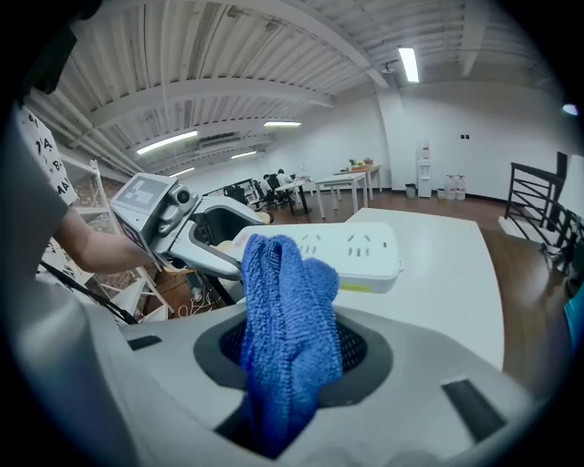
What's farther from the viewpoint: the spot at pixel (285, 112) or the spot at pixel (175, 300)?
The spot at pixel (285, 112).
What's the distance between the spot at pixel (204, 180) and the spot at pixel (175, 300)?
4.83 m.
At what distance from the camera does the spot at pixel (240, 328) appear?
0.06 m.
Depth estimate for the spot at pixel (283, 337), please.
0.06 m.
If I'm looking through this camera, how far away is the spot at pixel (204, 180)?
4.78 m.
